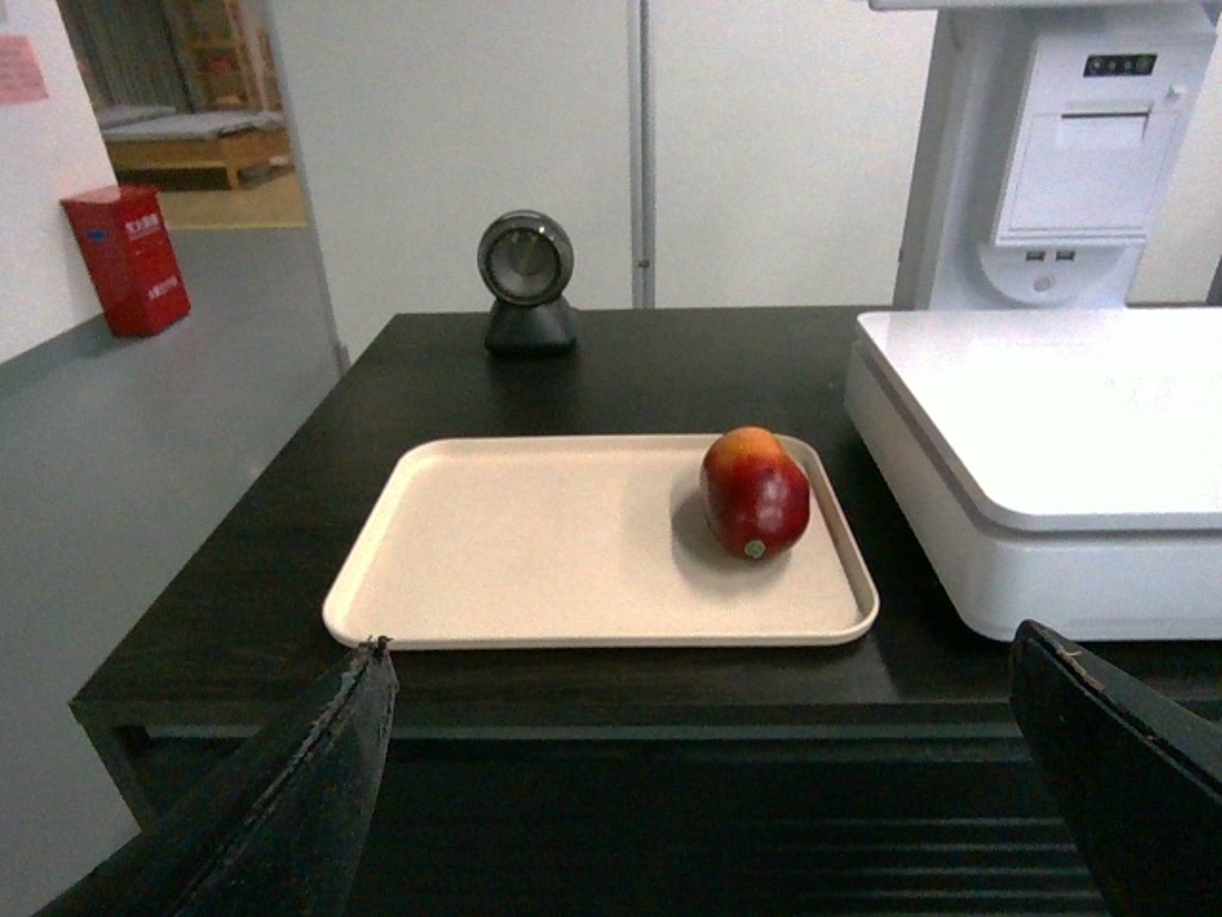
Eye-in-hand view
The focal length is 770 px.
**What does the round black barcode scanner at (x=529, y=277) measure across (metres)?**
~0.081 metres

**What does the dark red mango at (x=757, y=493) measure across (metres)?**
~0.061 metres

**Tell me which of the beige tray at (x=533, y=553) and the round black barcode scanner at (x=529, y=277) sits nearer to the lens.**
The beige tray

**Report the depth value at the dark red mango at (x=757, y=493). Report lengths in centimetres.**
~43.0 centimetres

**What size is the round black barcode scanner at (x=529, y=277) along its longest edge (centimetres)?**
~13.4 centimetres

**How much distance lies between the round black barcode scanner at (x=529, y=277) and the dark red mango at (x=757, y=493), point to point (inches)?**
~15.8 inches

